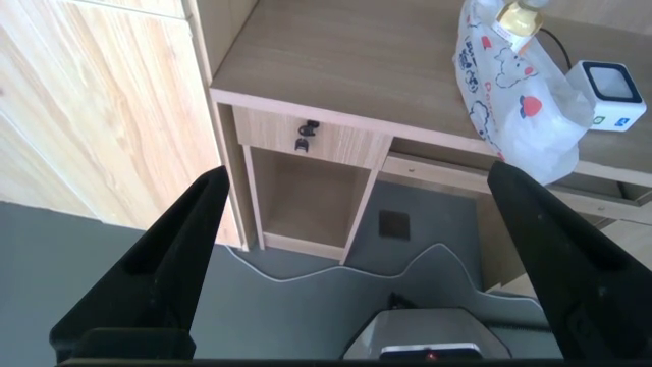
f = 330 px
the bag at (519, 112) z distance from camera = 0.438 metres.
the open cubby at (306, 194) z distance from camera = 1.095 metres.
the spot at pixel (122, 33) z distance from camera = 0.465 metres.
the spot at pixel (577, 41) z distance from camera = 0.719 metres.
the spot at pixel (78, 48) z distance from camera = 0.499 metres.
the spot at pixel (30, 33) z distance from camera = 0.493 metres.
